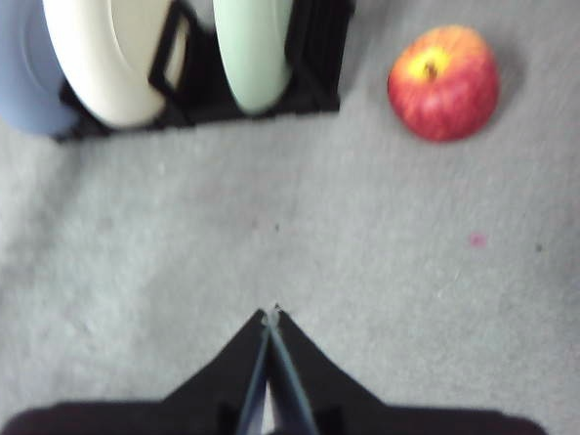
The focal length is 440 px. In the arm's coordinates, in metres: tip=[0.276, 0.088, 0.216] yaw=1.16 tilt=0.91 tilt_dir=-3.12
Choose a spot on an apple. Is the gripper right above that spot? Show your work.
Apple: pixel (443, 83)
Going straight down, the gripper lands at: (413, 385)
Gap right in the image ≈ 0.055 m
Gap up in the image ≈ 0.176 m
Image right, in the arm's axes = (cos(yaw), sin(yaw)) = (cos(1.16), sin(1.16)) = (0.399, 0.917)
Image up, in the arm's axes = (-sin(yaw), cos(yaw)) = (-0.917, 0.399)
Move = gap right * image right + gap up * image up = 0.055 * (0.399, 0.917) + 0.176 * (-0.917, 0.399) = (-0.139, 0.121) m
New position = tip + move = (0.276, 0.088) + (-0.139, 0.121) = (0.137, 0.209) m
Length of the move = sqrt((-0.139)^2 + 0.121^2) = 0.184 m
Lined up (within 0.02 m)? 0.184 >= 0.02, so no
